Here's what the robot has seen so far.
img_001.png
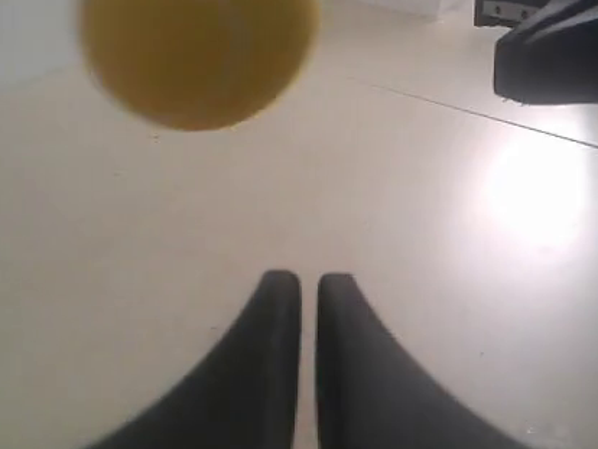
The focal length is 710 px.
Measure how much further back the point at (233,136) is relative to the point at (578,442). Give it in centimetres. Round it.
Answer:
28 centimeters.
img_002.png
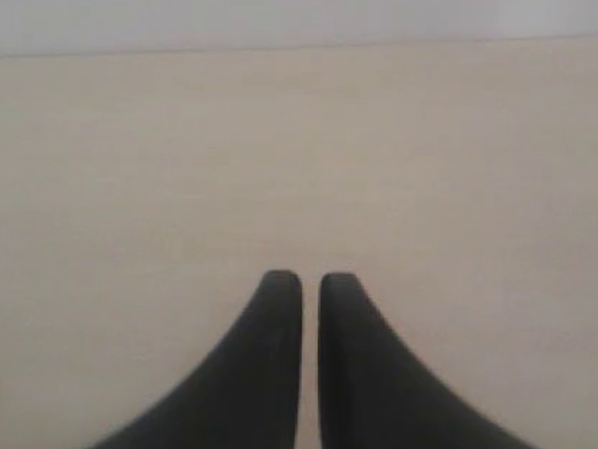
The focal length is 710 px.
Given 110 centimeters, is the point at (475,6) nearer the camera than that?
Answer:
Yep.
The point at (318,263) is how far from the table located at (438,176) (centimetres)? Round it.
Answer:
12 centimeters.
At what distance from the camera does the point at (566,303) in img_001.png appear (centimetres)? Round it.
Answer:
49 centimeters.
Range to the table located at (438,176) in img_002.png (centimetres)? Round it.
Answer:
48 centimeters.
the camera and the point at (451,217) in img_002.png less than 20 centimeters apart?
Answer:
Nope.
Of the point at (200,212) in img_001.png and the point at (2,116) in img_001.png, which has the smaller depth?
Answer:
The point at (200,212) in img_001.png.
